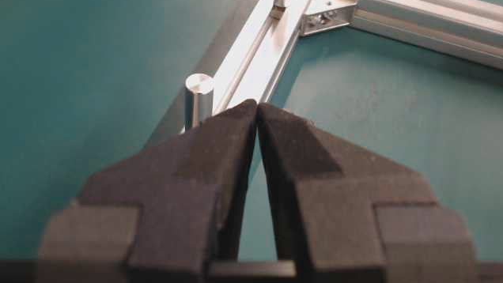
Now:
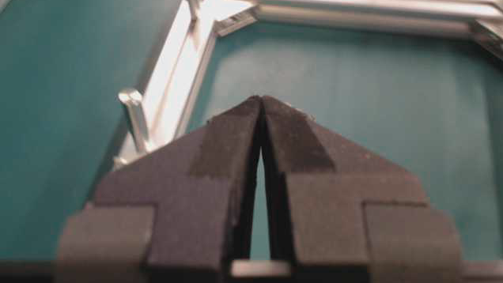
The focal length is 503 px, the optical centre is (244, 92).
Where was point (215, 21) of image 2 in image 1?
[303, 15]
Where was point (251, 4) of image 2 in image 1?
[347, 3]
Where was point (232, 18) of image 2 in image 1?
[322, 16]
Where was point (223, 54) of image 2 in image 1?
[306, 60]
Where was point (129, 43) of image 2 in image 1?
[190, 23]
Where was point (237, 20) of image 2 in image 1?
[327, 19]
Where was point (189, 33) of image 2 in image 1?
[272, 23]
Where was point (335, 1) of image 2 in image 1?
[457, 20]
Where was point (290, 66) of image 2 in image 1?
[388, 90]
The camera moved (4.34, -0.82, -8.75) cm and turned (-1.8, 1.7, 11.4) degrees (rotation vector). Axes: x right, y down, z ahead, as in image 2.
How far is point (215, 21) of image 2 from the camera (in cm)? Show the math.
In image 1: (303, 15)
Lens distortion: small
Corrected for the turn = (303, 15) rotated by (1.8, -1.7, -11.4) degrees = (270, -10)
Disparity in x = 270 - 215 = 55 px
Pixels from centre = 270 - 244 = 26 px
Depth = (focal length * move right - pixels from centre * move ahead) / disparity = (503 * 4.34 - 26 * (-8.75)) / 55 = (2183.02 - (-227.5)) / 55 = 2410.52 / 55 = 43.8 cm
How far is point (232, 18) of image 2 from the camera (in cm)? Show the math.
In image 1: (322, 16)
Lens distortion: small
Corrected for the turn = (322, 16) rotated by (1.8, -1.7, -11.4) degrees = (289, -12)
Disparity in x = 289 - 232 = 57 px
Pixels from centre = 289 - 244 = 45 px
Depth = (focal length * move right - pixels from centre * move ahead) / disparity = (503 * 4.34 - 45 * (-8.75)) / 57 = (2183.02 - (-393.75)) / 57 = 2576.77 / 57 = 45.2 cm
